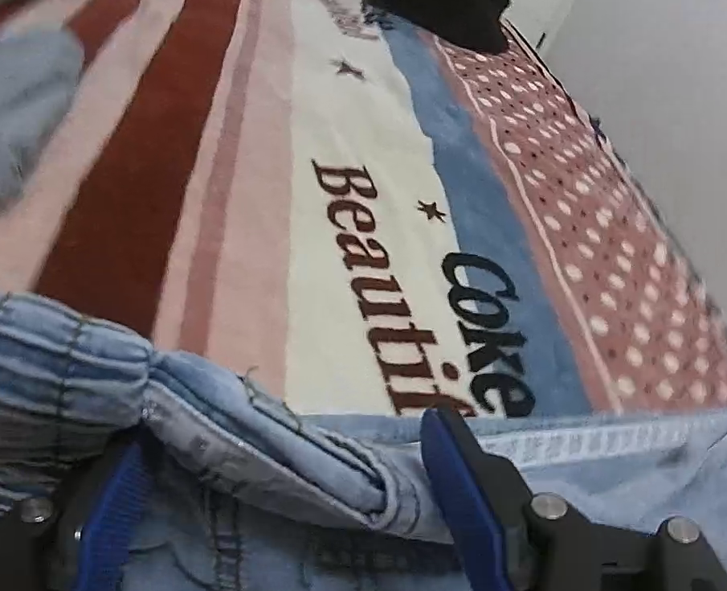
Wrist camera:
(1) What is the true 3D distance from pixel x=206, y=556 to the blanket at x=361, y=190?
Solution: approx. 0.307 metres
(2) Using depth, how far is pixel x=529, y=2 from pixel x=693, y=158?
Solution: approx. 1.353 metres
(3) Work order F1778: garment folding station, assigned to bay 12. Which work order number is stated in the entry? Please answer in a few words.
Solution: Work order F1778
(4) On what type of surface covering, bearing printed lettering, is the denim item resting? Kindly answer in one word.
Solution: Blanket
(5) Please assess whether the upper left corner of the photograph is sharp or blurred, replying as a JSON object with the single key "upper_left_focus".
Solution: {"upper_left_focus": "blurred"}
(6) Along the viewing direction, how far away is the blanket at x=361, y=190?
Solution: approx. 0.392 metres
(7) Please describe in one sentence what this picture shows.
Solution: A gripper with blue-lined fingers is positioned at a light blue denim garment lying on a striped and polka-dotted fabric printed with words and stars.
